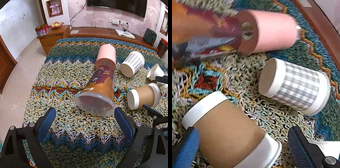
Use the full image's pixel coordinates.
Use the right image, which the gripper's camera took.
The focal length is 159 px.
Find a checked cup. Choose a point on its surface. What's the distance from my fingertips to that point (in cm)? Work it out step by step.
Where the fingertips would meet: pixel (245, 131), depth ~ 12.9 cm
Checked cup: pixel (296, 88), depth ~ 19.6 cm
Forward = object depth - fingertip depth = 19.6 - 12.9 = 6.7 cm
Right of the fingertips ~ 6.5 cm
Down from the fingertips ~ -3.4 cm
Straight-line distance = sqrt(forward**2 + right**2 + down**2) = sqrt(6.7**2 + 6.5**2 + (-3.4)**2) = 9.9 cm
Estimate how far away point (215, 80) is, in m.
0.20
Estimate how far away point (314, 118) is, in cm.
27.3
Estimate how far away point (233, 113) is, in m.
0.14
